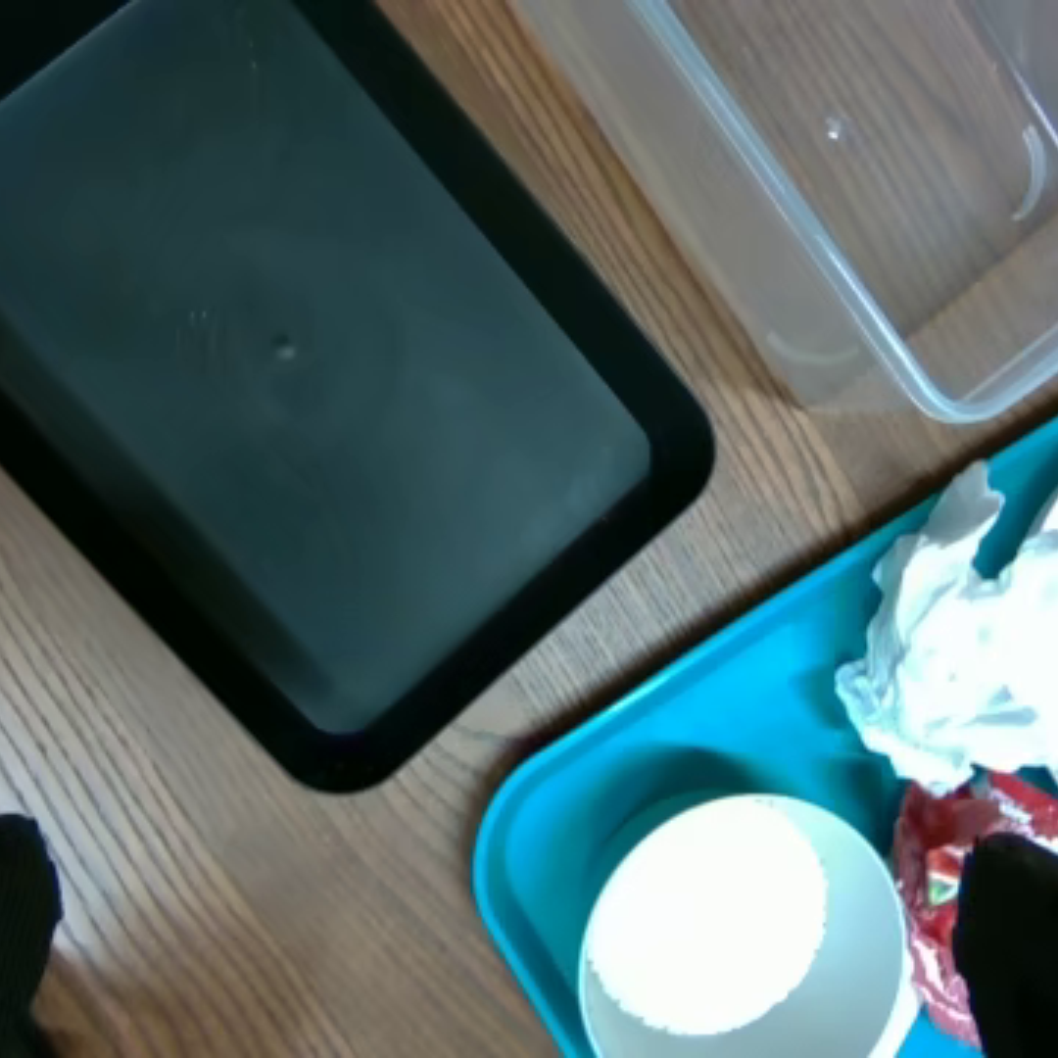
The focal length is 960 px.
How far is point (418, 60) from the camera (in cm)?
34.6
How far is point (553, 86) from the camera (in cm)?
35.8
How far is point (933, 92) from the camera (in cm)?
38.4
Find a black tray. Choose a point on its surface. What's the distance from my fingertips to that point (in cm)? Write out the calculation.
Where the fingertips would meet: at (500, 870), depth ≈ 9.5 cm
Black tray: at (274, 415), depth ≈ 34.4 cm
Ahead = object depth - fingertip depth = 34.4 - 9.5 = 24.9 cm
Right of the fingertips ≈ -8.4 cm
Down from the fingertips ≈ -7.6 cm
Straight-line distance = √(ahead² + right² + down²) = √(24.9² + (-8.4)² + (-7.6)²) = 27.4 cm
